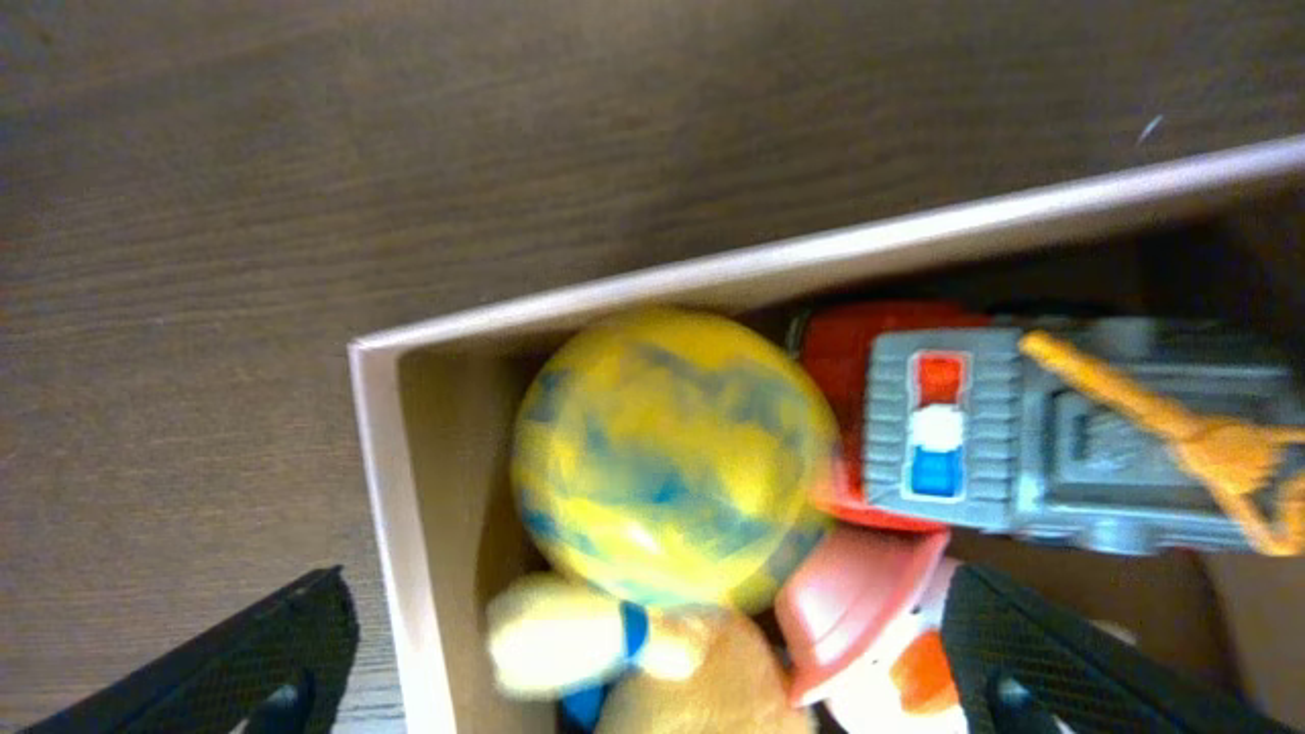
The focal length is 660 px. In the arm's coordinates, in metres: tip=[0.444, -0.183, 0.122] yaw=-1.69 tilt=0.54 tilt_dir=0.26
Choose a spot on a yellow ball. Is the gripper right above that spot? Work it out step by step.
Yellow ball: pixel (677, 435)
Going straight down, the gripper lands at: (693, 541)
Gap right in the image ≈ -0.004 m
Gap up in the image ≈ 0.022 m
Image right, in the arm's axes = (cos(yaw), sin(yaw)) = (cos(-1.69), sin(-1.69)) = (-0.119, -0.993)
Image up, in the arm's axes = (-sin(yaw), cos(yaw)) = (0.993, -0.119)
Move = gap right * image right + gap up * image up = -0.004 * (-0.119, -0.993) + 0.022 * (0.993, -0.119) = (0.022, 0.001) m
Goal = tip + move = (0.444, -0.183) + (0.022, 0.001) = (0.466, -0.182) m
Length of the move = sqrt(0.022^2 + 0.001^2) = 0.022 m
Lined up (within 0.02 m)? 0.022 >= 0.02, so no
